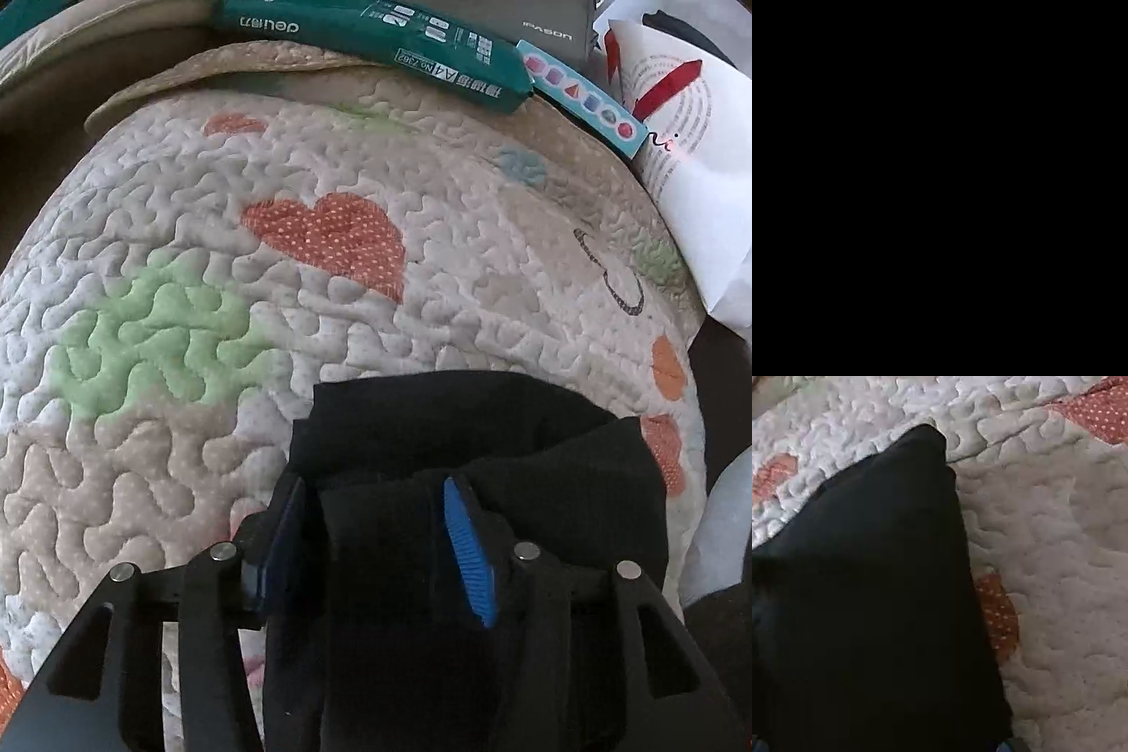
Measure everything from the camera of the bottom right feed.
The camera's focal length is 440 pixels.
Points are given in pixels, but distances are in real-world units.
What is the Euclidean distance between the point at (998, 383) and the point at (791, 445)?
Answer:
20.5 centimeters
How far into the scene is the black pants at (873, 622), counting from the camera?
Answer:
17.5 centimeters
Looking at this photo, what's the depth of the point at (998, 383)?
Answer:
30.5 centimeters
